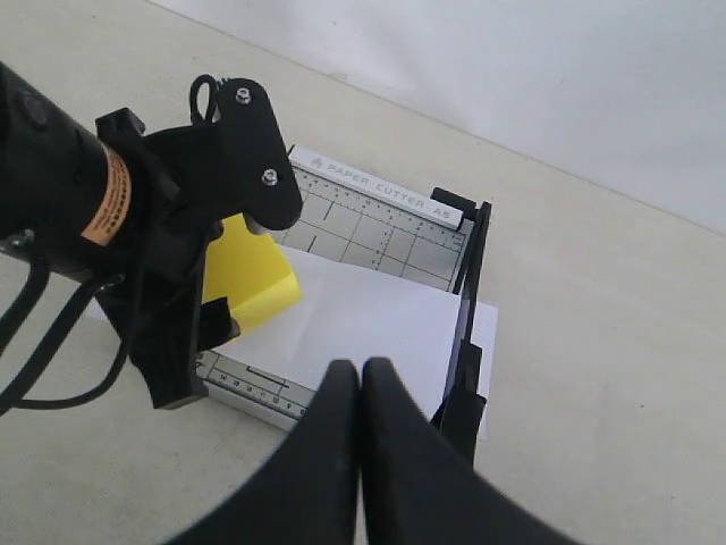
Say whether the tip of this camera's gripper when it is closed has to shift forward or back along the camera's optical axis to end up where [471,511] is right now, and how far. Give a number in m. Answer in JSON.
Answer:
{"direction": "back", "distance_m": 0.055}

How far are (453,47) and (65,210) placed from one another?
419 millimetres

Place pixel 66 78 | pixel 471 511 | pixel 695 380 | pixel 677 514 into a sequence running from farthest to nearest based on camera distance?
1. pixel 66 78
2. pixel 695 380
3. pixel 677 514
4. pixel 471 511

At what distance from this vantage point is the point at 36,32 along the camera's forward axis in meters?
0.588

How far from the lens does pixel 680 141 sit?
1.705 feet

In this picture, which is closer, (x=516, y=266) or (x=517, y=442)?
(x=517, y=442)

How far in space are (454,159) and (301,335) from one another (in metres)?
0.268

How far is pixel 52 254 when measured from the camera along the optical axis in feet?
0.719

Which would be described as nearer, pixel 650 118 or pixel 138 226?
pixel 138 226

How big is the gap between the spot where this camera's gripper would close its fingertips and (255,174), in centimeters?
15.5

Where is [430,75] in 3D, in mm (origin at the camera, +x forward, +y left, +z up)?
(570, -74, 168)

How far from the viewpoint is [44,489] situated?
379mm

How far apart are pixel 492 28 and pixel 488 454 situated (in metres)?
0.361

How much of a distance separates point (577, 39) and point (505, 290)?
225mm

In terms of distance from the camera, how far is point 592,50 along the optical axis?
1.584 feet

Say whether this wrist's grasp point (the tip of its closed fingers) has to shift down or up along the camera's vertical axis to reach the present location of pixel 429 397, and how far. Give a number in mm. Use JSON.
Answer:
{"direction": "down", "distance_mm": 81}

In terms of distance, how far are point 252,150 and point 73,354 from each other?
0.884ft

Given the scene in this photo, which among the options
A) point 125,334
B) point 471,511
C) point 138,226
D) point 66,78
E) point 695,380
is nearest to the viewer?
point 471,511

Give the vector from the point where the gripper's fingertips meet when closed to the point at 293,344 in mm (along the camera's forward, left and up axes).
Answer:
(298, 48, -43)

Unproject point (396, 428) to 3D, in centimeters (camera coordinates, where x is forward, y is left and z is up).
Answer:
(8.8, -0.6, -2.9)

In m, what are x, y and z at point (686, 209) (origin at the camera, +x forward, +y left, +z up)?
(0.577, -0.336, 0.032)

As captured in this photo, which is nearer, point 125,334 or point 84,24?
point 125,334

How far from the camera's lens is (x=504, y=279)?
20.46 inches

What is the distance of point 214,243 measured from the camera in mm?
371

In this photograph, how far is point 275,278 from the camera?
14.64 inches

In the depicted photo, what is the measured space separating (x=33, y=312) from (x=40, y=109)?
0.979ft

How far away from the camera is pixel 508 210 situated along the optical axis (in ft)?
1.846
